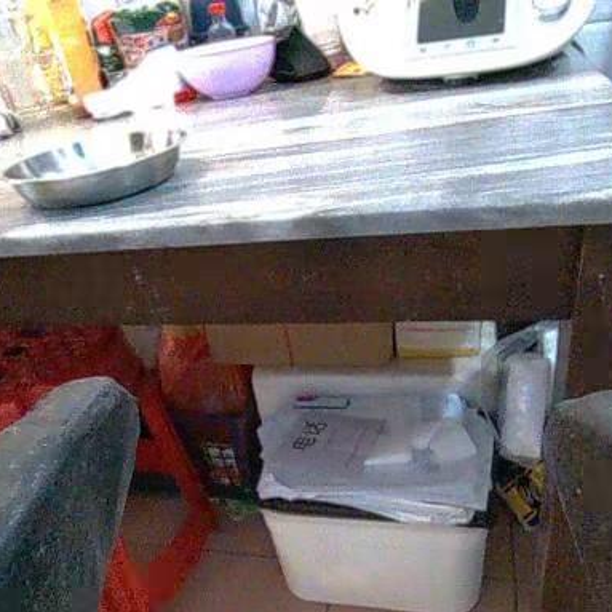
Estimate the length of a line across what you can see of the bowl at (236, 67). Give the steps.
Actual size ≈ 12.4 cm
Opposite edges: (183, 77), (273, 61)
Size in pixels = √((273 − 183)² + (77 − 61)²) = 91 px
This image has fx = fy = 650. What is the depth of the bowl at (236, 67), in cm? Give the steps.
Distance from the camera = focal length × actual size / size in pixels = 650 × 12.4 / 91 = 88.6 cm
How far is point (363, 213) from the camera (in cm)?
40.0
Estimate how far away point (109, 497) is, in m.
0.089
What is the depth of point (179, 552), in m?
1.034
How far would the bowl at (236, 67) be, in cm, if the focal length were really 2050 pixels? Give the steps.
Distance from the camera = focal length × actual size / size in pixels = 2050 × 12.4 / 91 = 279.3 cm
